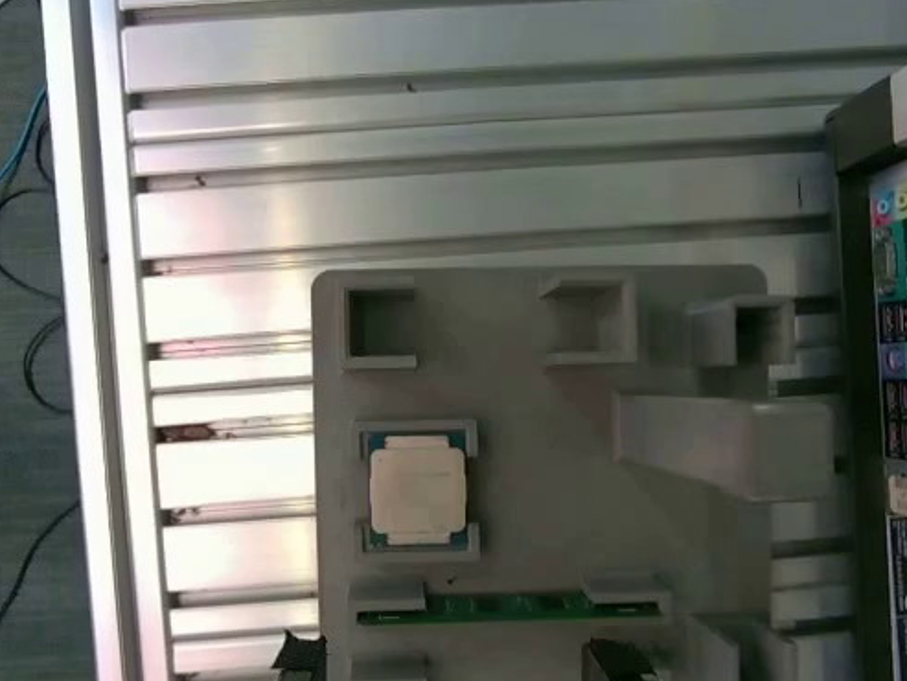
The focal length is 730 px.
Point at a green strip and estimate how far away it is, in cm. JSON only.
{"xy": [493, 606], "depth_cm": 33.3}
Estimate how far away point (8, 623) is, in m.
1.168
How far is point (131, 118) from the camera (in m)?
0.345
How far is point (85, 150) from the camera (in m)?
0.345
